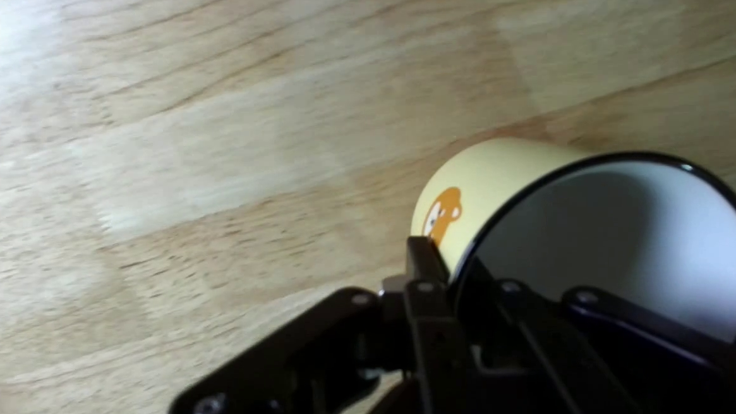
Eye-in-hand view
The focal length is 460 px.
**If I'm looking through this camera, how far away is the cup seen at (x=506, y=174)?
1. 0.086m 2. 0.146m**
2

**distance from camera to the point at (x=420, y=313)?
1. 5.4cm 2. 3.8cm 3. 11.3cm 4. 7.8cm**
3

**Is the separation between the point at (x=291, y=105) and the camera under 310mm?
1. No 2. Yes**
2

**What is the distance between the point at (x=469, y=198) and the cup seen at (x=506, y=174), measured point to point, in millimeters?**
15mm.

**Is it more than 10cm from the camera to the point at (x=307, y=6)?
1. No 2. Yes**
2

